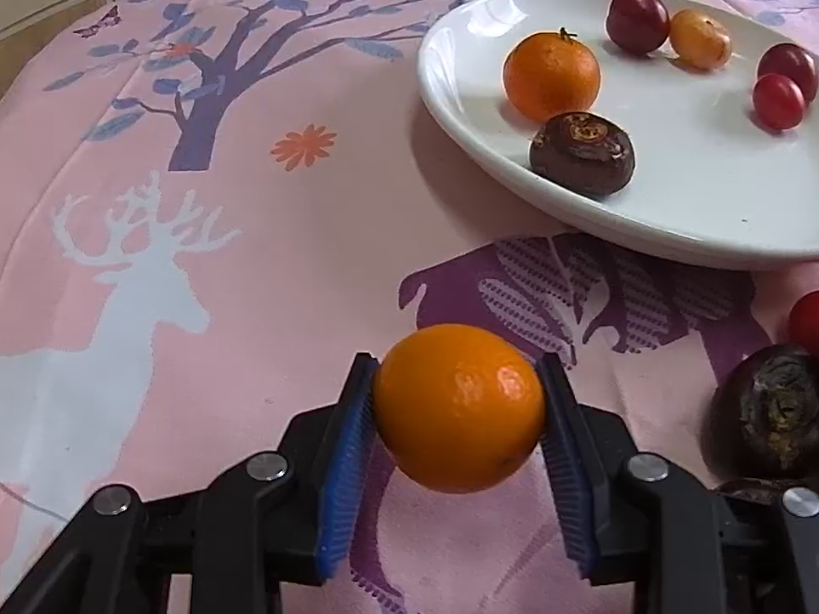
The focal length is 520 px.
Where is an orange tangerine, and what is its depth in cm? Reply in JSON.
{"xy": [459, 408], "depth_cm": 9.6}
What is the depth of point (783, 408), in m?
0.12
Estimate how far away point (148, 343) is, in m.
0.16
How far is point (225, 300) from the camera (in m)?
0.18
